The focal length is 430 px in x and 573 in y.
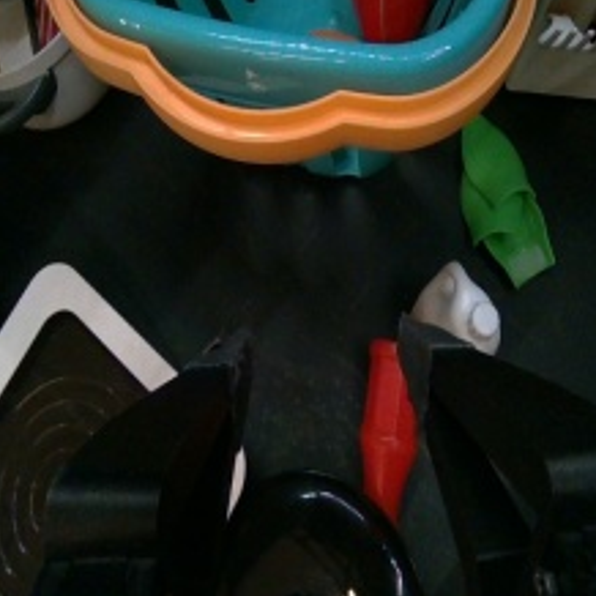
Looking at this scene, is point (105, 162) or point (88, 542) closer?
point (88, 542)

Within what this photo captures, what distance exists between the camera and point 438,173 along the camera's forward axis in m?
0.272

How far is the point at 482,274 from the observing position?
25.5cm

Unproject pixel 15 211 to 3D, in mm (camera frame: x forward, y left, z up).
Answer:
(304, 200, 46)

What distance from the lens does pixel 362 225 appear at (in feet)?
0.885

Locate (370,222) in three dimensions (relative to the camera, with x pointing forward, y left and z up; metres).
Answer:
(0.269, -0.046, 0.035)

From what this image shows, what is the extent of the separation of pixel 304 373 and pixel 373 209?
8.9 centimetres

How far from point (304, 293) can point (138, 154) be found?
0.468 ft

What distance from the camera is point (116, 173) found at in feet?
0.985

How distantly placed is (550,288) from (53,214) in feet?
1.068

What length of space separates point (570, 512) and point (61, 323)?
0.887 feet

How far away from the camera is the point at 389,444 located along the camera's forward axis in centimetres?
21.6

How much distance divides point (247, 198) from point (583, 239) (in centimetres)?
20.9

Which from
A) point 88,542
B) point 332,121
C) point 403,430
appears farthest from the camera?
point 403,430

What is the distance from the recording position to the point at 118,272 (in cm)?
28.3

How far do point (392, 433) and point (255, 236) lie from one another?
4.94 inches

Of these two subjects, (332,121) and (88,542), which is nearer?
(88,542)

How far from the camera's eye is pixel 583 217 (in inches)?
10.05

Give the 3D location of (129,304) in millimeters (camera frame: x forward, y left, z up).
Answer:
(276, 107, -3)

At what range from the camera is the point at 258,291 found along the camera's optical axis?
26.8 centimetres

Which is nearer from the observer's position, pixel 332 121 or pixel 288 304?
pixel 332 121

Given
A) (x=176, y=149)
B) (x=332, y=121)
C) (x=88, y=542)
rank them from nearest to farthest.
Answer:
(x=88, y=542)
(x=332, y=121)
(x=176, y=149)

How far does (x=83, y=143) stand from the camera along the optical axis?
12.19 inches
